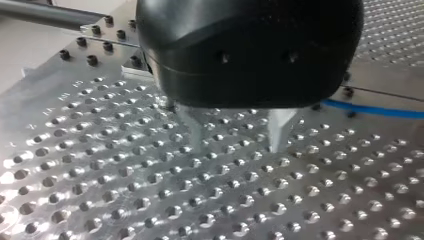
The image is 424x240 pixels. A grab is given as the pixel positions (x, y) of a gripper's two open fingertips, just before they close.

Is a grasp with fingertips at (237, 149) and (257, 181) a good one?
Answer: No

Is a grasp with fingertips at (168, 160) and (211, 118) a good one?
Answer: Yes

